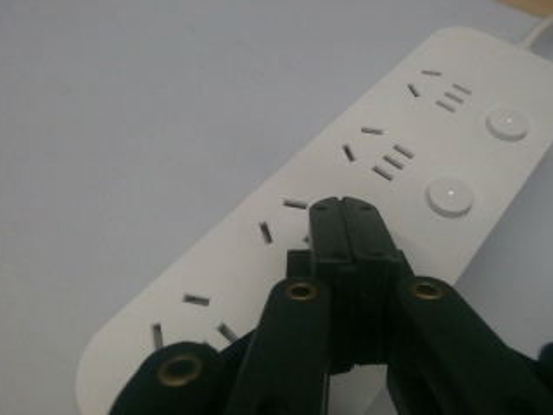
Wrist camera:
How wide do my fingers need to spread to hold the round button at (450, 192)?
0.014 metres
